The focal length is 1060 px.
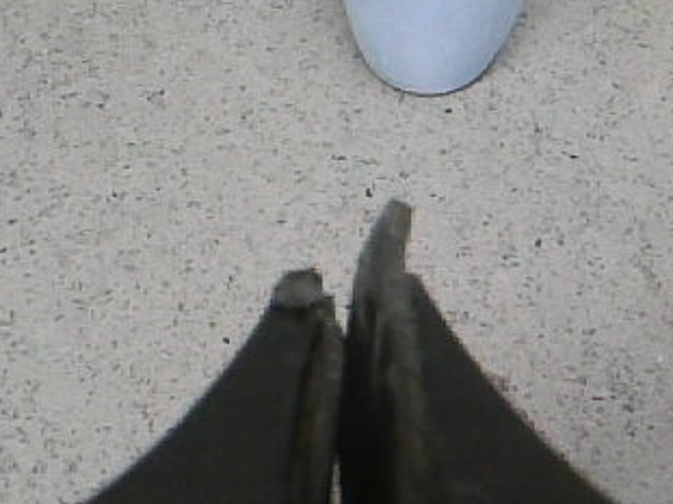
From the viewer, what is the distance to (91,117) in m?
0.40

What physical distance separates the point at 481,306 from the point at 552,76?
101 mm

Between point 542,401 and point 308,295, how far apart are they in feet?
0.80

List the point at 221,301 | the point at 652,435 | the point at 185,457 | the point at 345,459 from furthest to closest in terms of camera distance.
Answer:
the point at 221,301 > the point at 652,435 > the point at 345,459 > the point at 185,457

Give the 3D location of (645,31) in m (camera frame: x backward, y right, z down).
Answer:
(-0.412, 0.123, -0.087)

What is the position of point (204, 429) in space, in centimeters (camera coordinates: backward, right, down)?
(-8.7, -1.0, 1.4)

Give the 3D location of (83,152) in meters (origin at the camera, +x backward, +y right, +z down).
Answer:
(-0.390, -0.093, -0.037)

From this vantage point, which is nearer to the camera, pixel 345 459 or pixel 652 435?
pixel 345 459

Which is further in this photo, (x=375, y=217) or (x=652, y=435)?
(x=375, y=217)

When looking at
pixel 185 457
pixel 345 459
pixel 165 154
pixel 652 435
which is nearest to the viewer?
pixel 185 457

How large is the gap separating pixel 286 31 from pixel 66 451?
0.18 metres

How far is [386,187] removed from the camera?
38.1 centimetres

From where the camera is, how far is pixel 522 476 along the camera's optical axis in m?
0.08

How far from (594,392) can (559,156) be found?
0.09 m

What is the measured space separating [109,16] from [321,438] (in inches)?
13.86

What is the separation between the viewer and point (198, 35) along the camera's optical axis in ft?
1.36

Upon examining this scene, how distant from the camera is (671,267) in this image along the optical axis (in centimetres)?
36.6

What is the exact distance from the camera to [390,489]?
89mm

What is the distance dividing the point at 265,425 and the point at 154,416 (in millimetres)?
265

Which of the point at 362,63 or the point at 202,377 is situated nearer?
the point at 202,377

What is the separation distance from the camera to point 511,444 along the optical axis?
8.5 cm

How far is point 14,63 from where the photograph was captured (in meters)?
0.41

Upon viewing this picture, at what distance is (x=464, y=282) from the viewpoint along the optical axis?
0.36 m
